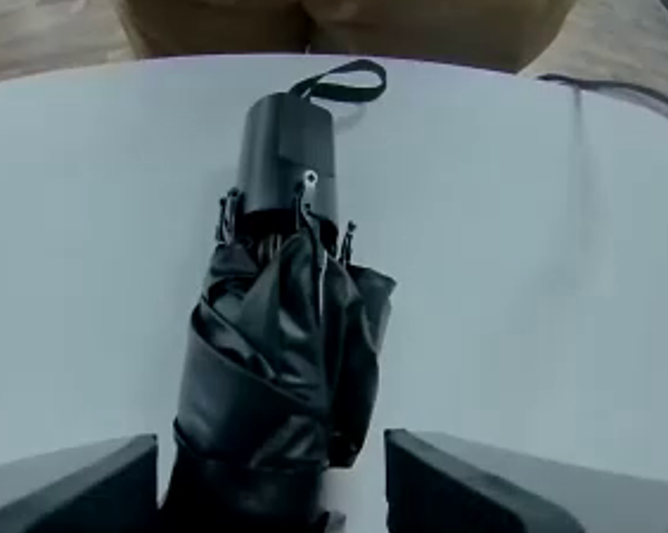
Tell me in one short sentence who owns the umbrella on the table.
I can't tell from the photo who owns the umbrella.
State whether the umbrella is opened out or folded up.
folded up
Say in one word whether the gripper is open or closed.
Open
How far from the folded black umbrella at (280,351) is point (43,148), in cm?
about 16.1 centimetres
